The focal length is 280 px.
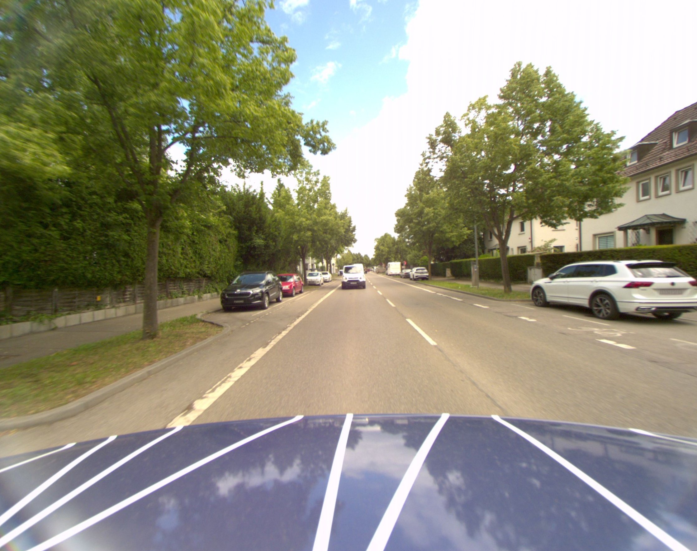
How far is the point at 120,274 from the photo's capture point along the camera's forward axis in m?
9.42

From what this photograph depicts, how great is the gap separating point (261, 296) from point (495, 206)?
11.6 meters

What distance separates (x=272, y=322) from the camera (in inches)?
372

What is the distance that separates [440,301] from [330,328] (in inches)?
302

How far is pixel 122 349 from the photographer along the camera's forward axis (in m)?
6.19

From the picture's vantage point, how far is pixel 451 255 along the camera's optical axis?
41252 mm

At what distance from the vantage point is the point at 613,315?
7572 mm

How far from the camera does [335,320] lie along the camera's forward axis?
31.0 feet

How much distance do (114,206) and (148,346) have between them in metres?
6.39

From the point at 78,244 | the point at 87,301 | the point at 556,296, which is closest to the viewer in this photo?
the point at 78,244

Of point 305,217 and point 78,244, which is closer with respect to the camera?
point 78,244

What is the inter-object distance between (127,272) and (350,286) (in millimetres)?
15145

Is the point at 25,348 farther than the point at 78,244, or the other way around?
the point at 78,244

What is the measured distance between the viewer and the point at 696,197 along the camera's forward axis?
1442cm

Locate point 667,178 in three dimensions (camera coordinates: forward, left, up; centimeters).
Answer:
(1610, -1840, 557)

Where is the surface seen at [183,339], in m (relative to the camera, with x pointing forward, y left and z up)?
(6.79, 3.91, -1.51)

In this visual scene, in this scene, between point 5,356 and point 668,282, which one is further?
point 668,282

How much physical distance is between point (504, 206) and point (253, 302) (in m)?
12.8

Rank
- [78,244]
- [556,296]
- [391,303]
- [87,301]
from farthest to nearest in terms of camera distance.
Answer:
1. [391,303]
2. [556,296]
3. [87,301]
4. [78,244]

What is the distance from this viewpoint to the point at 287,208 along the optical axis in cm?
2174

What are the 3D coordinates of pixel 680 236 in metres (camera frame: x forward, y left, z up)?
(15.33, -18.15, 2.16)

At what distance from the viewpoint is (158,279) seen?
1141cm

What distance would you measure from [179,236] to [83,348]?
6.79 m
